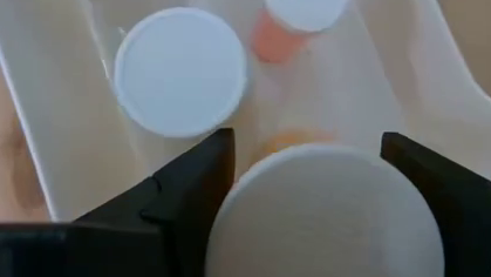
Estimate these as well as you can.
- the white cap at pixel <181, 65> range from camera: 10.2 cm
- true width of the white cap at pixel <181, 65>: 3.4 cm
